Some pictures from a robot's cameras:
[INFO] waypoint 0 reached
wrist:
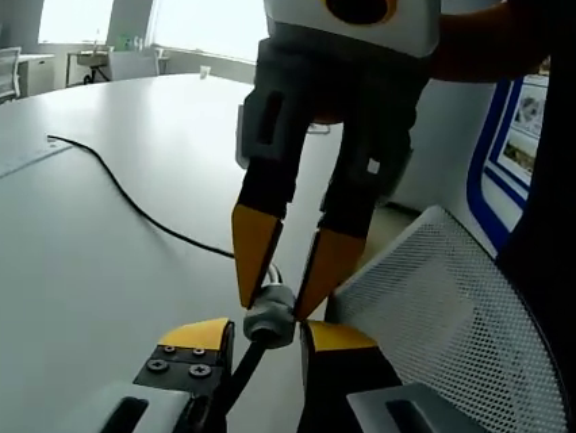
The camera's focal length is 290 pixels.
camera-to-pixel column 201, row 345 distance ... 8.7 centimeters
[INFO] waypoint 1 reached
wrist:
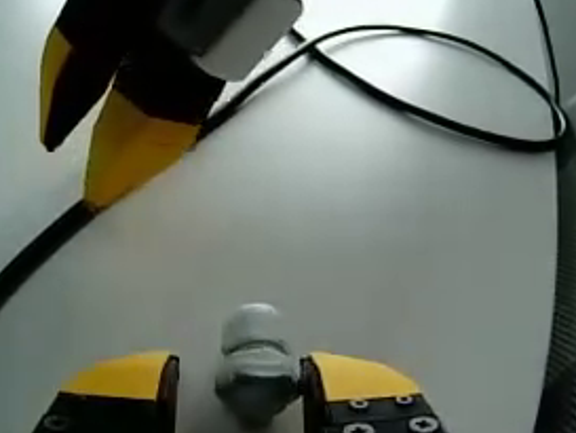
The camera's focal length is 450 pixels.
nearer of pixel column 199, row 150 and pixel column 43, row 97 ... pixel column 43, row 97
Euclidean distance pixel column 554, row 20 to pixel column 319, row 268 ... 250.4 centimeters
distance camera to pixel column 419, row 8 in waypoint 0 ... 7.5 centimeters
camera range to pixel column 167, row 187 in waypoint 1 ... 18.5 centimeters
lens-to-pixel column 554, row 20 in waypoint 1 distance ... 193.6 centimeters
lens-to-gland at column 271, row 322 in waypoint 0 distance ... 11.6 centimeters
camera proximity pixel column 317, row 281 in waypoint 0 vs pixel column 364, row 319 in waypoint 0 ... pixel column 317, row 281 in waypoint 0
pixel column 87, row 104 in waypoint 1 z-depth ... 15.6 centimeters
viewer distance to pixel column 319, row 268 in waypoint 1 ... 17.0 centimeters
